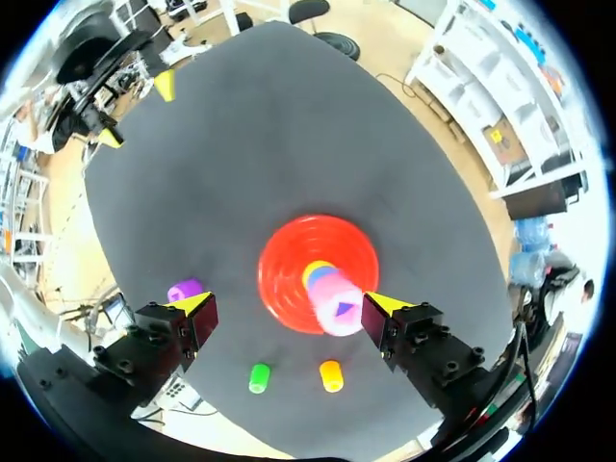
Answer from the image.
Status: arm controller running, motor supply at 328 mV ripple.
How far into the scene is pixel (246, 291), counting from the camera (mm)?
284

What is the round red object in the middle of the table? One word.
Plate

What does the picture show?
A robot gripper's view of a dark table with a red plate and several small colourful cylinders, with shelves and equipment around it.

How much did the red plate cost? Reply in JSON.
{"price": null, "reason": "can't tell from the photo"}

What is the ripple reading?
The ripple reading is 328 mV.

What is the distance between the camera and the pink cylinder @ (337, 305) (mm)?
125

